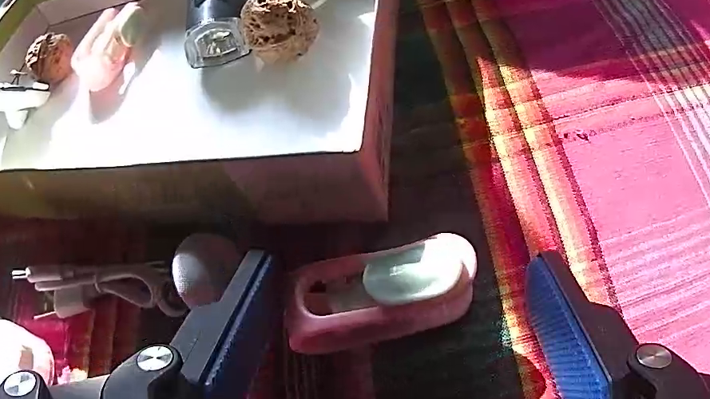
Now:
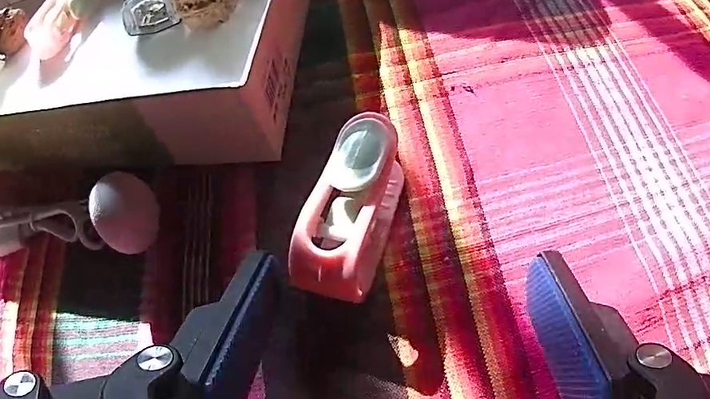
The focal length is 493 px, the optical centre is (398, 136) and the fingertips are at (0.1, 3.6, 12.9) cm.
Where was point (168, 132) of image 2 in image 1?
[260, 193]
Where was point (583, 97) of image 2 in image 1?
[696, 143]
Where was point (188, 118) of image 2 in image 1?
[286, 180]
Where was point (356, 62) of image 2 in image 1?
[458, 105]
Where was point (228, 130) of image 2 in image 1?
[333, 192]
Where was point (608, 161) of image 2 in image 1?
out of view
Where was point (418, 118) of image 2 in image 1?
[534, 170]
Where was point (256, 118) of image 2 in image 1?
[368, 181]
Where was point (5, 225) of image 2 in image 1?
[66, 286]
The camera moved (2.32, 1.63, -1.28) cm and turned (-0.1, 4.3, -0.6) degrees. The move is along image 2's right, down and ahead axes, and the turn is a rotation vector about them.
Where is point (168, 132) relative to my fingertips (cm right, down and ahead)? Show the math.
In image 1: (260, 193)
Lens distortion: large, but it has little effect on this depth
Without the rotation = (260, 193) rotated by (0.1, -4.3, 0.6) degrees = (219, 192)
Parallax in y = 192 − 132 = 60 px
Pixels from centre = 192 − 136 = 56 px
Depth = (focal length × move down − pixels from centre × move ahead) ÷ parallax = (493 × 1.63 − 56 × (-1.28)) ÷ 60 = (803.59 − (-71.68)) ÷ 60 = 875.27 ÷ 60 = 14.6 cm
Right of the camera ≈ -7.4 cm
Down from the camera ≈ -0.1 cm
From the fingertips = (right, down, depth) − fingertips = (-7.4, -0.1, 14.6) − (0.1, 3.6, 12.9) = (-7.5, -3.7, 1.7) cm
Between the fingers? no
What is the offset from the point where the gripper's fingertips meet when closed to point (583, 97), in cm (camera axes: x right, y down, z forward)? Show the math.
In image 1: (696, 143)
Lens distortion: too large to triangulate
Estimated depth ≈ 15.8 cm
Right of the camera ≈ 6.3 cm
Down from the camera ≈ -1.3 cm
From the fingertips = (right, down, depth) − fingertips = (6.3, -1.3, 15.8) − (0.1, 3.6, 12.9) = (6.2, -4.9, 2.9) cm
Between the fingers? no
